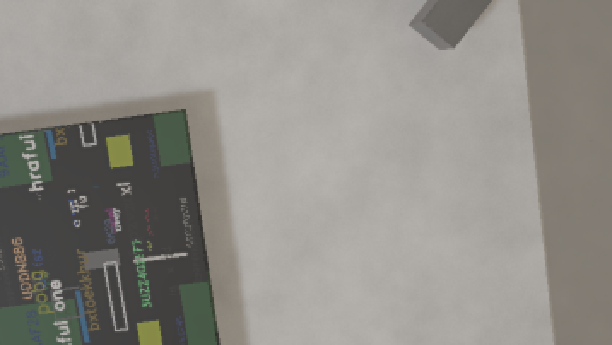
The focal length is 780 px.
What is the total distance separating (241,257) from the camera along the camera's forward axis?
1.430 ft

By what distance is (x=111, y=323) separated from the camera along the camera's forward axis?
410 millimetres

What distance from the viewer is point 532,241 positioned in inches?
17.67

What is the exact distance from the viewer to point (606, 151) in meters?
1.132

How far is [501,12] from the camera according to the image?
430 millimetres

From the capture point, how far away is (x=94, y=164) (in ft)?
1.306

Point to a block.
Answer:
(453, 7)
